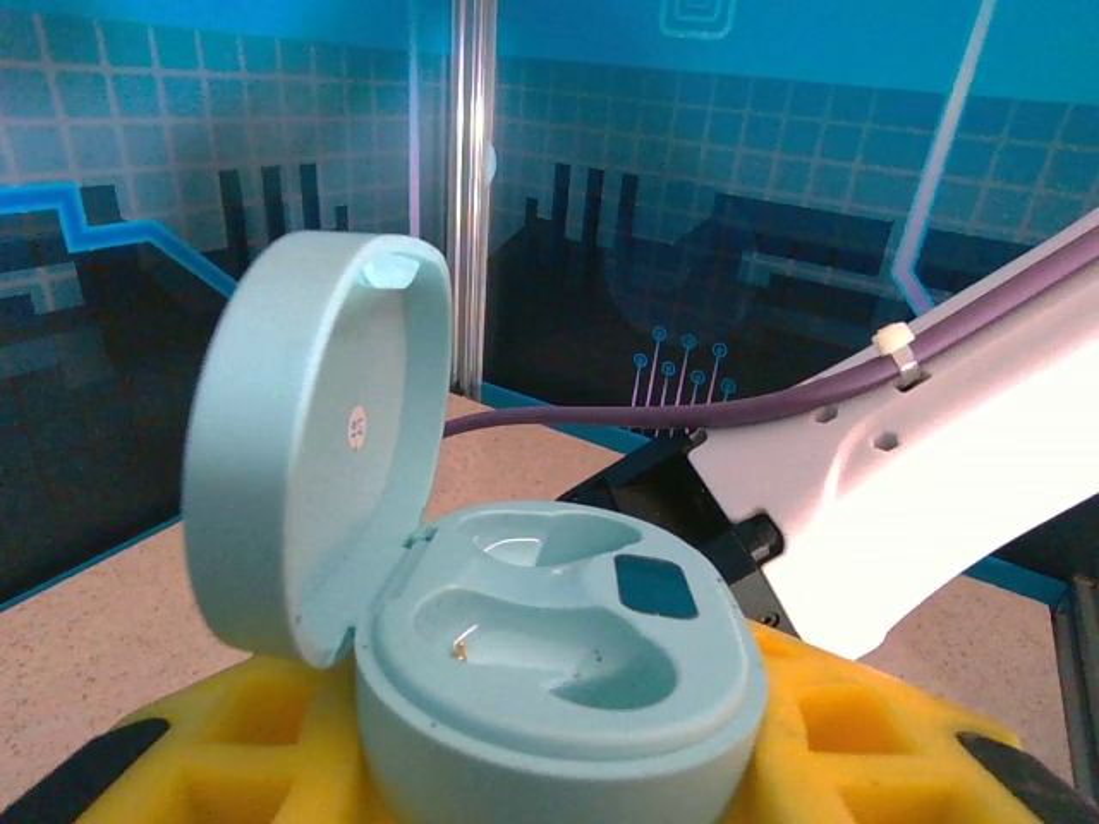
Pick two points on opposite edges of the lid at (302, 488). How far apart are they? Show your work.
Physical size ≈ 3.8 cm
Endpoints: (267, 653), (357, 235)
Apparent size = √((357 − 267)² + (653 − 235)²) = 428 px
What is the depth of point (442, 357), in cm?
9.4
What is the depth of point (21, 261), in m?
0.468
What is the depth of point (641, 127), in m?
0.703
